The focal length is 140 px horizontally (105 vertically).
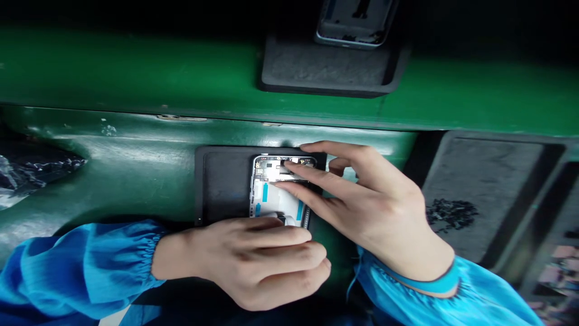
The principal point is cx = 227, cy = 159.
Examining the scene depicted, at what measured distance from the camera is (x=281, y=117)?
187 mm

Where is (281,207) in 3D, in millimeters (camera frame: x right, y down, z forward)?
(71, 84, 187)

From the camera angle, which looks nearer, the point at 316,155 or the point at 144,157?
the point at 316,155

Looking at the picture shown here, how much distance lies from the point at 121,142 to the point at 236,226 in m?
0.197

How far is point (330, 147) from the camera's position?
12.8 centimetres

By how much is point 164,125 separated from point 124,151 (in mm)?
74

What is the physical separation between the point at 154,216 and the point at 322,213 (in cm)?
21.7

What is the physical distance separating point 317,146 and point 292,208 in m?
0.115

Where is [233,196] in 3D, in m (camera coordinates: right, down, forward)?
(0.007, 0.065, 0.189)

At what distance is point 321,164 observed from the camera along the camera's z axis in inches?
6.62

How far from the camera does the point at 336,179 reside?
0.121 m

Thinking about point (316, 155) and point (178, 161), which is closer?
point (316, 155)

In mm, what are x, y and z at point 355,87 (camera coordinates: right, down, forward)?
(147, -111, 162)

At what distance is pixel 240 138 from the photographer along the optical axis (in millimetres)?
185

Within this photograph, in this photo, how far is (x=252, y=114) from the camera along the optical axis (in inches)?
7.30

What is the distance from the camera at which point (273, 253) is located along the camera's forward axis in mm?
110

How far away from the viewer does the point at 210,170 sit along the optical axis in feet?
0.600

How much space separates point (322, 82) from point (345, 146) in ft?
0.388

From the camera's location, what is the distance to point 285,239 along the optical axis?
116 millimetres

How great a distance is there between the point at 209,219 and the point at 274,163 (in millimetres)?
137
